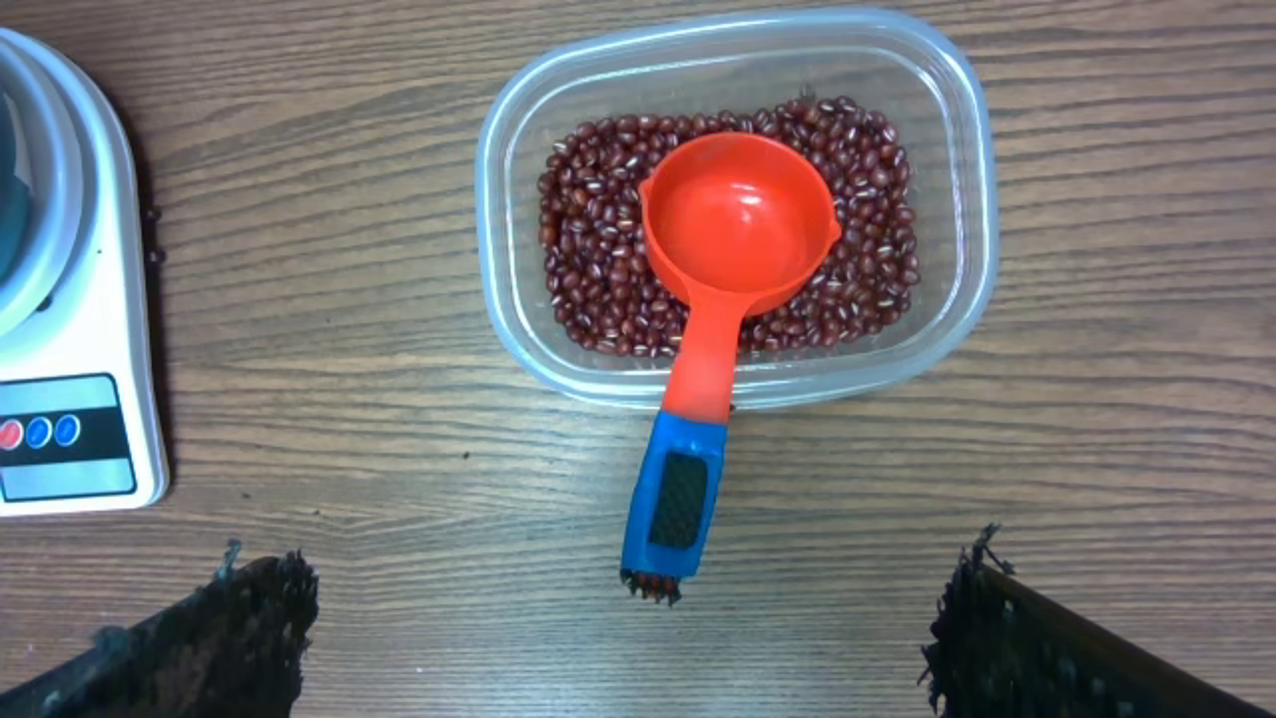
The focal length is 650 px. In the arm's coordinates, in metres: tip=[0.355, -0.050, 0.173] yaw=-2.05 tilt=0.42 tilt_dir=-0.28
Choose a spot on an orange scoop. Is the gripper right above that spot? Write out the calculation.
Orange scoop: pixel (736, 216)
Going straight down, the gripper lands at: (662, 475)
Gap right in the image ≈ 0.023 m
Gap up in the image ≈ 0.083 m
Image right, in the arm's axes = (cos(yaw), sin(yaw)) = (cos(-2.05), sin(-2.05)) = (-0.461, -0.887)
Image up, in the arm's axes = (-sin(yaw), cos(yaw)) = (0.887, -0.461)
Move = gap right * image right + gap up * image up = 0.023 * (-0.461, -0.887) + 0.083 * (0.887, -0.461) = (0.063, -0.059) m
Goal = tip + move = (0.355, -0.050) + (0.063, -0.059) = (0.418, -0.109) m
Length of the move = sqrt(0.063^2 + (-0.059)^2) = 0.086 m
Lined up (within 0.02 m)? 0.086 >= 0.02, so no
